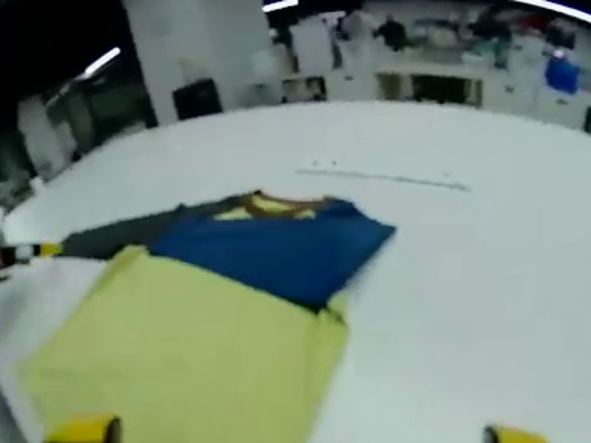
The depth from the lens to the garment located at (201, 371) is 24.1 cm.
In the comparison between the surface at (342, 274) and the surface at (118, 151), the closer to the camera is the surface at (342, 274).
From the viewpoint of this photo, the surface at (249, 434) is 18.6 cm away.
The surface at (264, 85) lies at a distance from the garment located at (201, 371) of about 304.1 cm.
